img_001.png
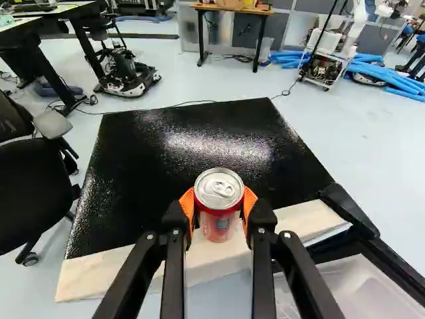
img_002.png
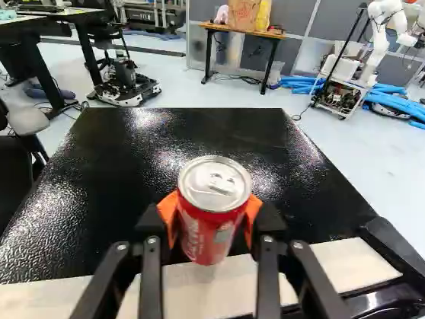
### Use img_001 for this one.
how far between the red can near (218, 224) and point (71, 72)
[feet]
roughly 10.9 feet

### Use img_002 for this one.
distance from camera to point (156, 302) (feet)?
Close to 0.3 feet.

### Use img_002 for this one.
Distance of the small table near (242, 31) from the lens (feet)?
Somewhere near 7.4 feet.

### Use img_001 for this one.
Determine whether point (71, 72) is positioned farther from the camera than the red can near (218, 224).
Yes

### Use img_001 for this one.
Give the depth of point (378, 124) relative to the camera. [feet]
Close to 6.1 feet.

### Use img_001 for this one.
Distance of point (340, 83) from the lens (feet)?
It's about 8.2 feet away.

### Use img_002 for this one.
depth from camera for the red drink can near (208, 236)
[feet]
Its depth is about 0.4 feet.

